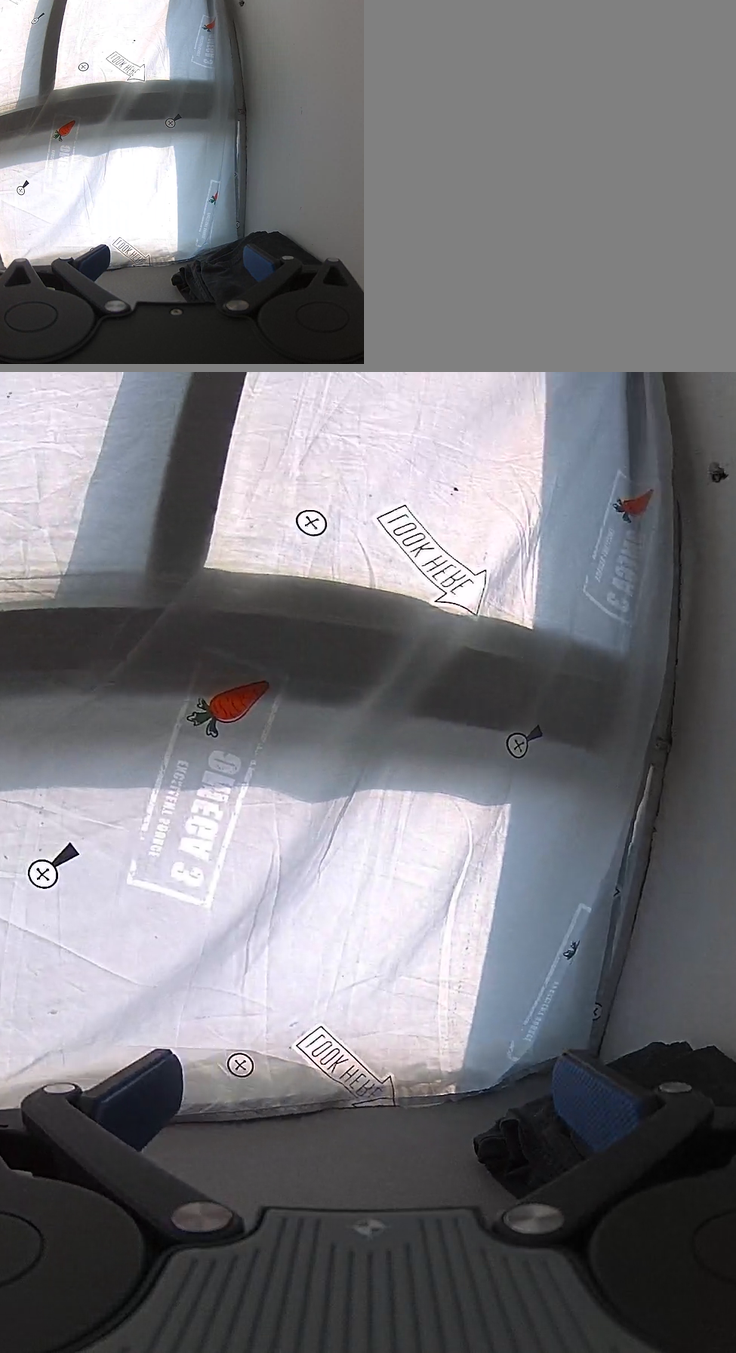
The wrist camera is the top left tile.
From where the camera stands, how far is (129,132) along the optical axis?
55.4 cm

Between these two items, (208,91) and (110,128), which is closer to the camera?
(110,128)

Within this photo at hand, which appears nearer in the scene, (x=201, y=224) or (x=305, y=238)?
(x=305, y=238)

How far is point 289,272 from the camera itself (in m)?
0.07

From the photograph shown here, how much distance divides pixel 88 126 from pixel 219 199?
44.7 centimetres

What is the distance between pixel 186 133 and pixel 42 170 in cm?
43.3

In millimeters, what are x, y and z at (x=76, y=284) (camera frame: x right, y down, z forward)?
(-39, 37, 64)

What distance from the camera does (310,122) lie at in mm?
392

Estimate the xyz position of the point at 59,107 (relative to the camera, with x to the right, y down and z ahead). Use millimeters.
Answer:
(-338, -213, 484)

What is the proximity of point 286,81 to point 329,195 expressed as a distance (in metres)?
0.30

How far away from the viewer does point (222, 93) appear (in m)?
0.60

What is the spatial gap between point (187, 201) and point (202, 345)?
595 millimetres

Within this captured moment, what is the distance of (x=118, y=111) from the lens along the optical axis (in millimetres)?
534

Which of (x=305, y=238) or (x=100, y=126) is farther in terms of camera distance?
(x=100, y=126)

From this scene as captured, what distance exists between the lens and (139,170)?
587mm

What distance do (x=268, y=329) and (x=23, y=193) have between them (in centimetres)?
65.9

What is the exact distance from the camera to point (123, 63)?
51.9 centimetres

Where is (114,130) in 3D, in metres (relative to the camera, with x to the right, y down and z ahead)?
(-0.183, -0.143, 0.540)

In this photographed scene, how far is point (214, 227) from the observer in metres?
0.67

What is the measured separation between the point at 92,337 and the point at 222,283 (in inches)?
15.77

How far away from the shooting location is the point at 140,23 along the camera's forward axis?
513 millimetres
